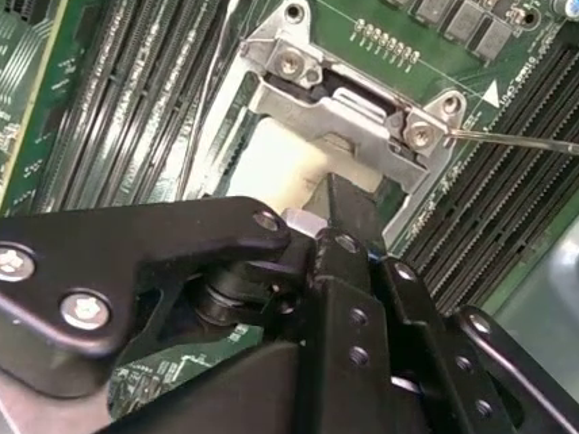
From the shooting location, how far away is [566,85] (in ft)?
0.540

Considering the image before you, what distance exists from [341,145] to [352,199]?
2.4 cm

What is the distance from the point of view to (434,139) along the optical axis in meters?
0.169

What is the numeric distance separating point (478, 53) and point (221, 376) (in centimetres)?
12.9

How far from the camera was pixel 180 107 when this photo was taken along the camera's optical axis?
0.169 metres

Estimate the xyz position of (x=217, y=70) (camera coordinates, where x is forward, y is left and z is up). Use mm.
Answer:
(165, 22, 44)

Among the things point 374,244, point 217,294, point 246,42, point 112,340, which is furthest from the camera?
point 246,42

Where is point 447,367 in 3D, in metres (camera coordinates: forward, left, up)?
(0.090, -0.027, -0.026)

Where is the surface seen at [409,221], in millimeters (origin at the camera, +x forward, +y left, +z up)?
(187, -42, -1)

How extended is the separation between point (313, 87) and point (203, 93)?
0.111ft

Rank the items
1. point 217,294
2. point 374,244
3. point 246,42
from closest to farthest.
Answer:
point 217,294, point 374,244, point 246,42

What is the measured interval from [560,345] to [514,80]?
3.44 inches

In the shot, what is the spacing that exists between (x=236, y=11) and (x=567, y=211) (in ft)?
0.430

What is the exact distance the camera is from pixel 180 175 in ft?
0.586

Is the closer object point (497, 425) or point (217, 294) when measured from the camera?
point (497, 425)

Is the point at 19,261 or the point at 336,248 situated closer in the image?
the point at 19,261

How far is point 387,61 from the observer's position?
0.542ft

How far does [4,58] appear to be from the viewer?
16.5cm

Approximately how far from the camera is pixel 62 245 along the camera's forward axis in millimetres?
78

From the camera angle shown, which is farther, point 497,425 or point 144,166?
point 144,166

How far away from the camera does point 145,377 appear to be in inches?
8.60

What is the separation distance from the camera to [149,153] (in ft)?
0.575

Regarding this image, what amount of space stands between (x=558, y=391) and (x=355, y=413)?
0.196 ft
